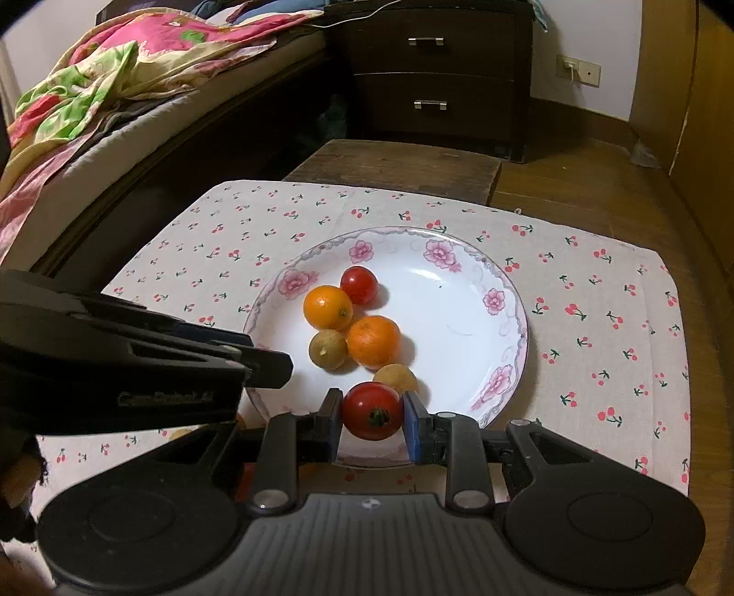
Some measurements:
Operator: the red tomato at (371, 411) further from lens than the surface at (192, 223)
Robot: No.
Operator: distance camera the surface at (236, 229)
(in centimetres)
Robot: 36.2 cm.
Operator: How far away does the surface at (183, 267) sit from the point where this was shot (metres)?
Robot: 0.331 m.
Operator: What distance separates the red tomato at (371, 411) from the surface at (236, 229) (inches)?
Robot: 12.2 in.
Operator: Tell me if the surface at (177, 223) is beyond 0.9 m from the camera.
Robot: No.
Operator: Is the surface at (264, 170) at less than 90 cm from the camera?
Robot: Yes.
